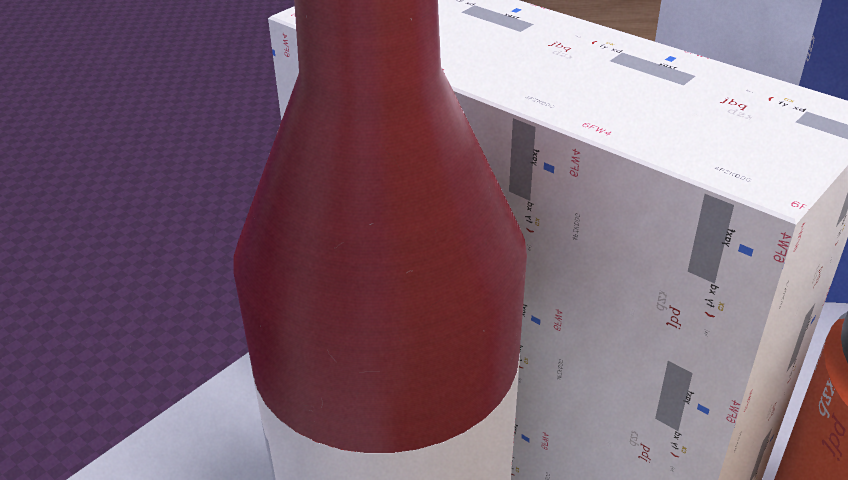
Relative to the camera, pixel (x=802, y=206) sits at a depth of 201 millimetres.
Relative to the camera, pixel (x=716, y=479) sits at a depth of 254 millimetres.
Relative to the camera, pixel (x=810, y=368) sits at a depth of 447 millimetres.
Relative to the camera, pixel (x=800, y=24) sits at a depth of 633 millimetres.
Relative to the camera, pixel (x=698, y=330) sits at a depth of 231 millimetres.
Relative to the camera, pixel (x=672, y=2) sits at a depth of 692 millimetres.
